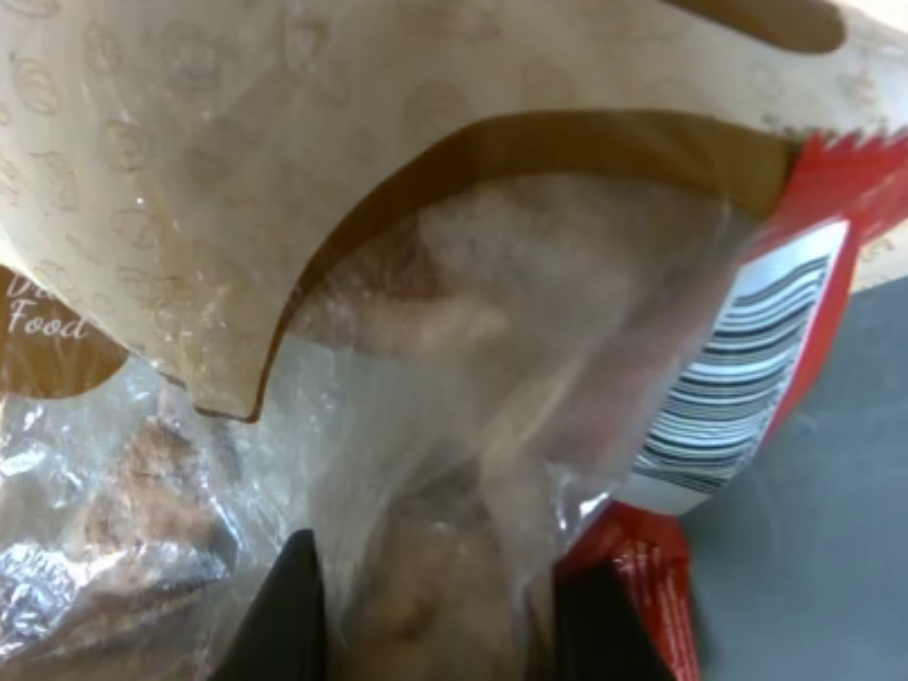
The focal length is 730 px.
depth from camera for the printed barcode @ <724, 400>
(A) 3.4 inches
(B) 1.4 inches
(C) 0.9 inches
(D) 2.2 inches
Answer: A
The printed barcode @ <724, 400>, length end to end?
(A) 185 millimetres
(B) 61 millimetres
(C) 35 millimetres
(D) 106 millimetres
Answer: C
